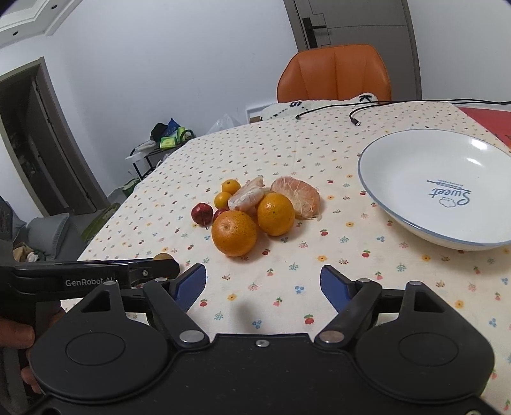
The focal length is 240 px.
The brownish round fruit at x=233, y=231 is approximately 4.2 centimetres in width.
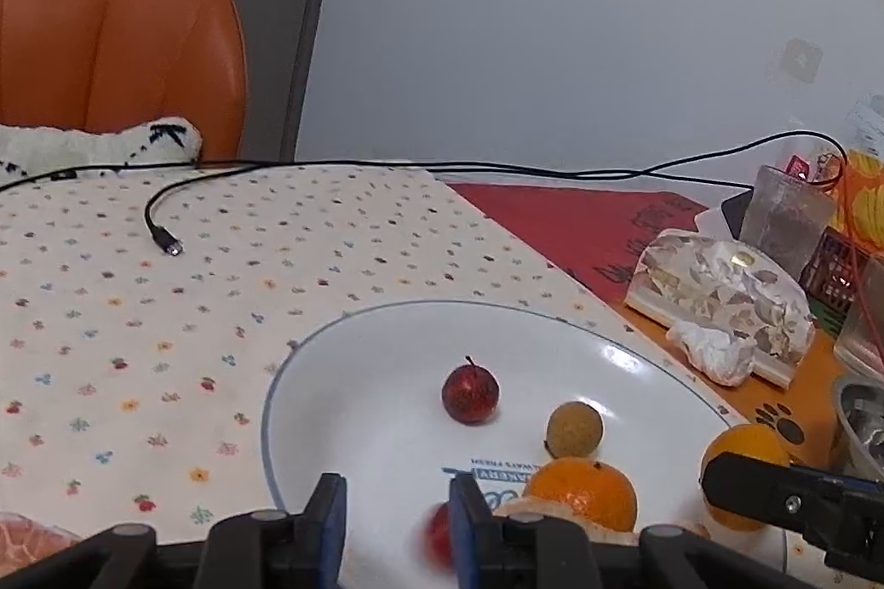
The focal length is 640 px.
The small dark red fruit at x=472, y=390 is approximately 2.5 centimetres in width.
